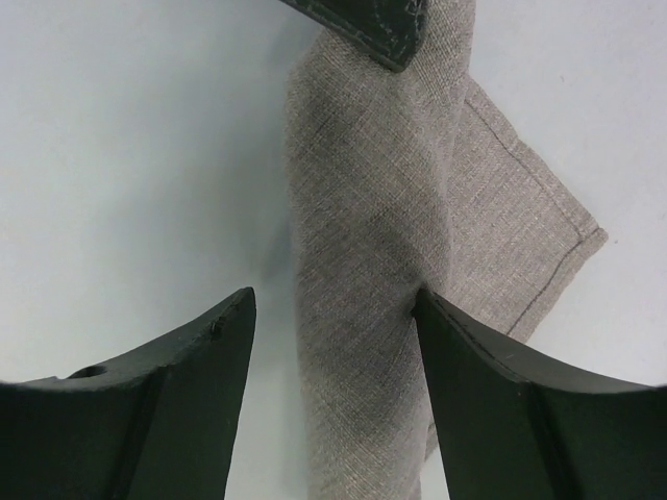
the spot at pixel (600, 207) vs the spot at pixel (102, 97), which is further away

the spot at pixel (600, 207)

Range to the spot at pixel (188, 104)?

15.0 centimeters

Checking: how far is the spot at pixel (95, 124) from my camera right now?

14.2 centimeters

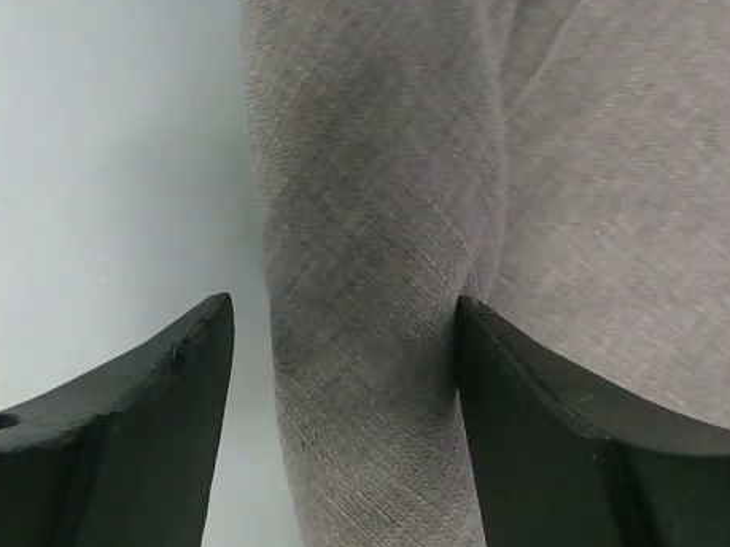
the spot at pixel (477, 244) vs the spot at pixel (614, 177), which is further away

the spot at pixel (614, 177)

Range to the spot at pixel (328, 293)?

13.6 centimeters

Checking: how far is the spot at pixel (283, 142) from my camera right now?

13.0 centimeters

